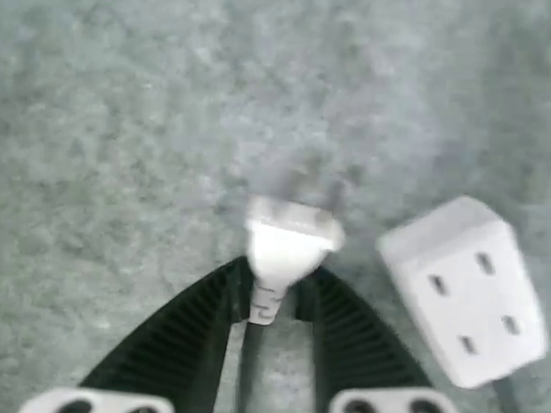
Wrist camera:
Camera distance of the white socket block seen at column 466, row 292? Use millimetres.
approximately 100 millimetres
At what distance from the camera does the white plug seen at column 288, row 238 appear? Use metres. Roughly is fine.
approximately 0.10 metres
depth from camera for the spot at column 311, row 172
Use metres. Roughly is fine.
approximately 0.11 metres
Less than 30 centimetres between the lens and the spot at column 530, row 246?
yes
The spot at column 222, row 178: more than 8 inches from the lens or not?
no
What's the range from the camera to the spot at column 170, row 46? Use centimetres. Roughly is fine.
approximately 10 centimetres
